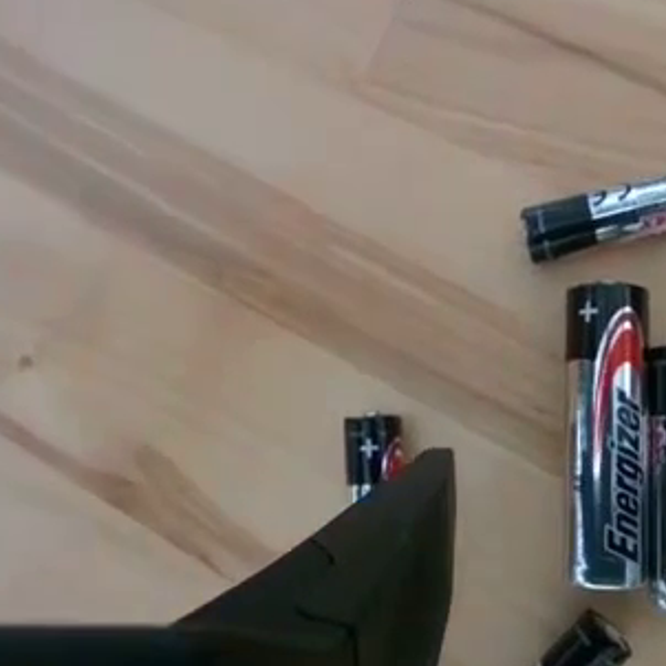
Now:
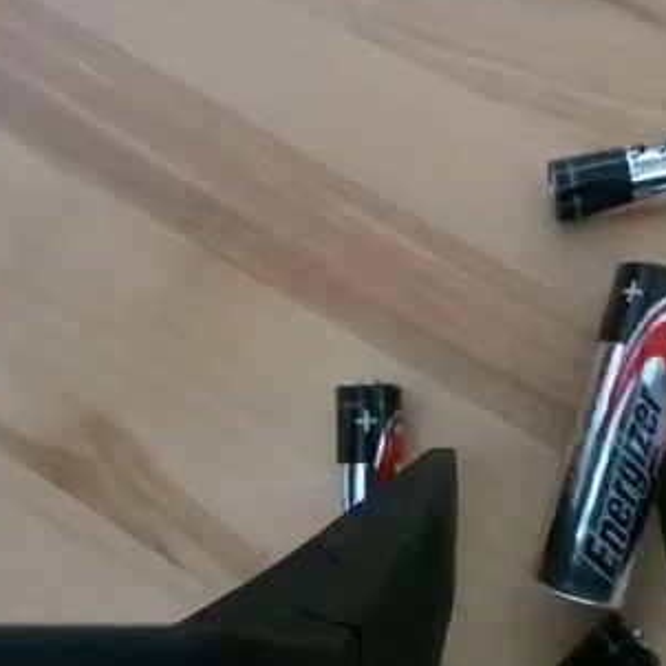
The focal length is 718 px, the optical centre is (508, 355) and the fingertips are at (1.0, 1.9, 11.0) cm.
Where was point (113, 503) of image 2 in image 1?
[162, 521]
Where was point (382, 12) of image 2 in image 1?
[375, 73]
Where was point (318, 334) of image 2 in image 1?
[328, 369]
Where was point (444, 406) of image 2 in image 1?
[437, 430]
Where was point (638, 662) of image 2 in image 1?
[610, 654]
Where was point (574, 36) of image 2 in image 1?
[546, 88]
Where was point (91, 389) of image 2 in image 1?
[139, 423]
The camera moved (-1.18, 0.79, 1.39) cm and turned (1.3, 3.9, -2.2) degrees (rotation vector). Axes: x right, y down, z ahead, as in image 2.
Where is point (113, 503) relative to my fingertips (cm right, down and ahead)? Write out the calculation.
In image 1: (162, 521)
Lens distortion: small
Without the rotation = (162, 521) rotated by (-1.3, -3.9, 2.2) degrees = (91, 530)
Parallax in y = 530 - 503 = 27 px
Pixels from centre = 530 - 355 = 175 px
Depth = (focal length * move down - pixels from centre * move ahead) / parallax = (718 * 0.79 - 175 * 1.39) / 27 = (567.22 - 243.25) / 27 = 323.97 / 27 = 12.0 cm
Right of the camera = (x - centre x) * depth / focal length = (113 - 508) * 12.0 / 718 = -6.6 cm
Down from the camera = (y - centre y) * depth / focal length = (503 - 355) * 12.0 / 718 = 2.5 cm
Offset = (right, down, depth) - fingertips = (-6.6, 2.5, 12.0) - (1.0, 1.9, 11.0) = (-7.6, 0.6, 1.0) cm
If I closed now, would that point be between the fingertips? no
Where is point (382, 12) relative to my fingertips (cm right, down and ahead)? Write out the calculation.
In image 1: (375, 73)
Lens distortion: small
Without the rotation = (375, 73) rotated by (-1.3, -3.9, 2.2) degrees = (336, 82)
Parallax in y = 82 - 12 = 70 px
Pixels from centre = 82 - 355 = -273 px
Depth = (focal length * move down - pixels from centre * move ahead) / parallax = (718 * 0.79 - (-273) * 1.39) / 70 = (567.22 - (-379.47)) / 70 = 946.69 / 70 = 13.5 cm
Right of the camera = (x - centre x) * depth / focal length = (382 - 508) * 13.5 / 718 = -2.4 cm
Down from the camera = (y - centre y) * depth / focal length = (12 - 355) * 13.5 / 718 = -6.4 cm
Offset = (right, down, depth) - fingertips = (-2.4, -6.4, 13.5) - (1.0, 1.9, 11.0) = (-3.4, -8.3, 2.5) cm
If I closed now, would that point be between the fingertips? no
